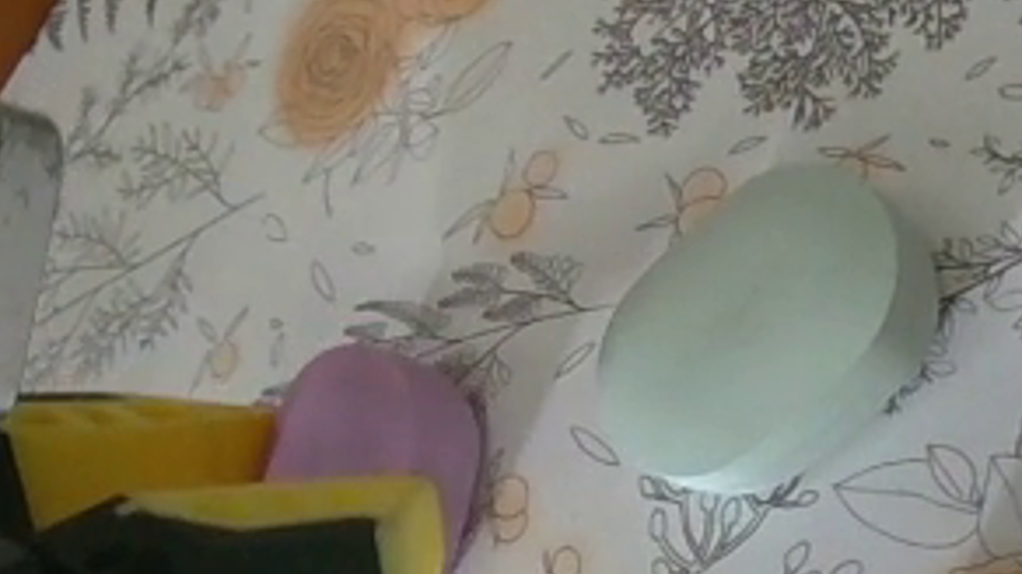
Question: I'm curious how wide the charging case near (775, 327) is.
Answer: Roughly 2.2 in.

Question: Find the depth of the charging case near (775, 327).
Answer: Roughly 8.4 in.

